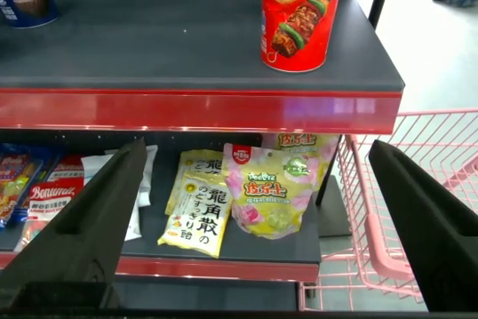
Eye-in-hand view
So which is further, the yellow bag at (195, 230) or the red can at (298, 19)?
yellow bag

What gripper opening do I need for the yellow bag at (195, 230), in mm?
120

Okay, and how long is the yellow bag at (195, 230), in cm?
18.2

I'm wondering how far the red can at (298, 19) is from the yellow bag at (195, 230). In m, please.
0.485

